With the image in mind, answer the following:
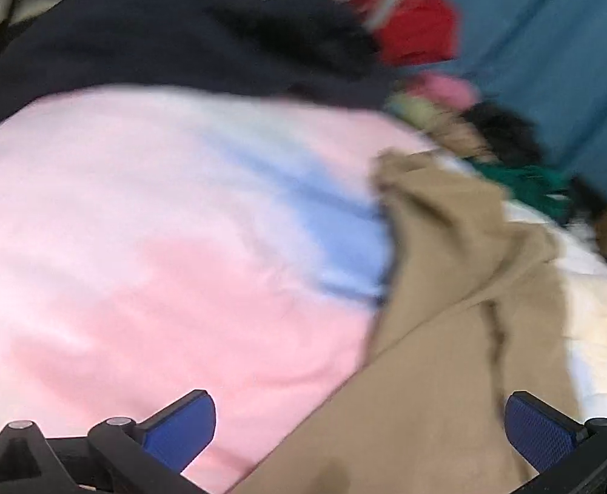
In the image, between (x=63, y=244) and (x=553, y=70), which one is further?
(x=553, y=70)

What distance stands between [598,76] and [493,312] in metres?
1.66

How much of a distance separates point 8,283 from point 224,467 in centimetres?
15.9

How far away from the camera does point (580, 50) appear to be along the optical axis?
1.44m

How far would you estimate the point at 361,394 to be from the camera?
10.67 inches

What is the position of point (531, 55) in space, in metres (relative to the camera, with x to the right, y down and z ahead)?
(0.876, -0.784, 1.510)

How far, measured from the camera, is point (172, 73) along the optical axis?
0.48m

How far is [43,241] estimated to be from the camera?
25.4 centimetres

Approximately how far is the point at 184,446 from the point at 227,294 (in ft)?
0.59

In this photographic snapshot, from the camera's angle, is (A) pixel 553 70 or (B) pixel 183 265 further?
(A) pixel 553 70

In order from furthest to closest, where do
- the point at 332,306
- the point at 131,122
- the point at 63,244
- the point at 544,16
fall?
the point at 544,16, the point at 131,122, the point at 332,306, the point at 63,244

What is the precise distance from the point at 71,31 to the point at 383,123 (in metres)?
0.47

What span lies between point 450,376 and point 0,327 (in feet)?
1.00

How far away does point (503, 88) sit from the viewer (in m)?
1.60

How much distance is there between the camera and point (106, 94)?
1.402 feet

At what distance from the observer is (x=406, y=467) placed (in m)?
0.24

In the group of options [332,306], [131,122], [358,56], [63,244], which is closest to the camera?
[63,244]

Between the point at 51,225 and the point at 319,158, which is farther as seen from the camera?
the point at 319,158

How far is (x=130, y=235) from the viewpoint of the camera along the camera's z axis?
0.29 m

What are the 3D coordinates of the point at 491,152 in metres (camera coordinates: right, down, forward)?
(0.620, -0.326, 1.394)

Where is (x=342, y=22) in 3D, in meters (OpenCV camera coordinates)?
(0.044, -0.303, 0.554)

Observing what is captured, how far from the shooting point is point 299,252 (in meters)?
0.36

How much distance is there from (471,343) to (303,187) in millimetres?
209
